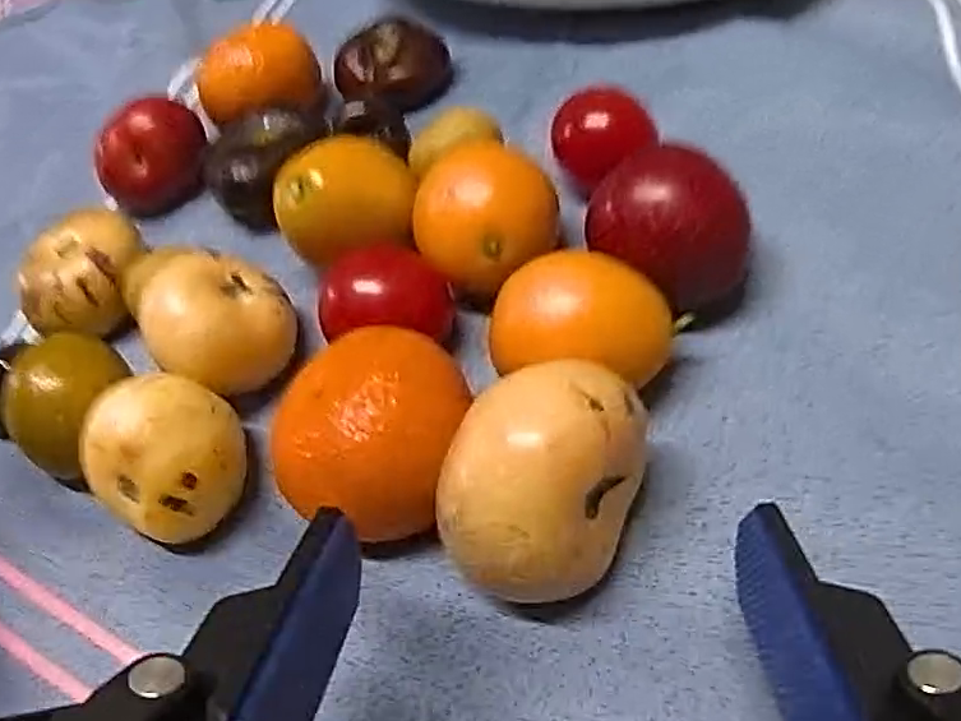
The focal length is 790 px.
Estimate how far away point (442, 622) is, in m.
0.14
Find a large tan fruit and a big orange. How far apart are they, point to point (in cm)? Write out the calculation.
Large tan fruit: at (543, 477), depth ~ 12.9 cm
Big orange: at (370, 426), depth ~ 14.6 cm
Offset across the image ~ 3.4 cm
Depth offset = 14.6 - 12.9 = 1.7 cm
Straight-line distance = sqrt(offset across the image**2 + depth offset**2) = sqrt(3.4**2 + 1.7**2) = 3.8 cm
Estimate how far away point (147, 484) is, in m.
0.15
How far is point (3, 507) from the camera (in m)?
0.17
